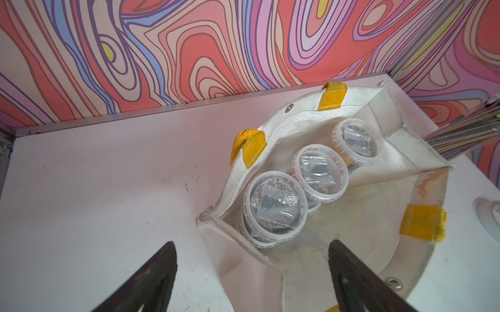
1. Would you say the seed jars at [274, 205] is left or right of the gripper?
right
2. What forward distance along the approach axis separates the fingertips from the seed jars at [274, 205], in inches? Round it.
about 3 inches
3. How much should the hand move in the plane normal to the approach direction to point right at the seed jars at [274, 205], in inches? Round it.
right: 1 inch / down: 2 inches
